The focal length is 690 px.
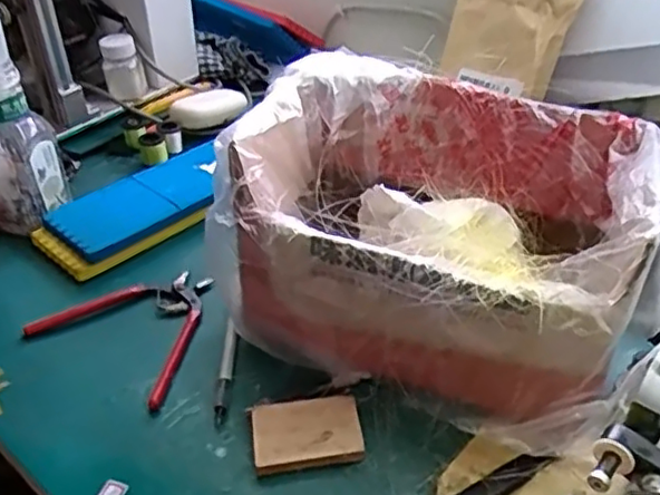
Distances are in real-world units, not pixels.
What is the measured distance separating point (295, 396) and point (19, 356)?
206 mm

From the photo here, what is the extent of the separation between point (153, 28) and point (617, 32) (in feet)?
1.64

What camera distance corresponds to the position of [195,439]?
47.6 centimetres

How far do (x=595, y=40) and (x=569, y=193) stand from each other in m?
0.24

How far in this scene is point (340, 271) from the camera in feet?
1.51

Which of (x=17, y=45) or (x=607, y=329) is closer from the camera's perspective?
(x=607, y=329)

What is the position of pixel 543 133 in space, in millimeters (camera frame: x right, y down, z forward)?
(162, -87, 517)

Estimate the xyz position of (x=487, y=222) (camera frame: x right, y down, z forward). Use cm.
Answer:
(12.0, -1.9, 52.0)

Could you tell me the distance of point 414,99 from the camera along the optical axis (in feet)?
1.77

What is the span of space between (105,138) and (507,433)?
545 millimetres

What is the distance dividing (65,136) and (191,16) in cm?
21.8

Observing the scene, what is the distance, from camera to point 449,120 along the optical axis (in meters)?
0.54

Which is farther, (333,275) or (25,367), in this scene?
(25,367)

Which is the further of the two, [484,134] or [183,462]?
[484,134]

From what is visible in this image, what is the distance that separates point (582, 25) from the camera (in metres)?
0.67

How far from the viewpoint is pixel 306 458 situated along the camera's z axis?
451 millimetres

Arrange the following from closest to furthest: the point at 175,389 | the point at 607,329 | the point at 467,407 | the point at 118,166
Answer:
the point at 607,329 → the point at 467,407 → the point at 175,389 → the point at 118,166

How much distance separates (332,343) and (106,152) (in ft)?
1.34

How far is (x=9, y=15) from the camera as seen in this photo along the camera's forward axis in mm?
688

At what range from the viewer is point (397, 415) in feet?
1.54

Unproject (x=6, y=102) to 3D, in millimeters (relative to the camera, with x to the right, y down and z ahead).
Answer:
(-262, -118, 574)

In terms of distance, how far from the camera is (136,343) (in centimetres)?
54.2

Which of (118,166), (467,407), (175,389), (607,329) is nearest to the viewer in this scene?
(607,329)
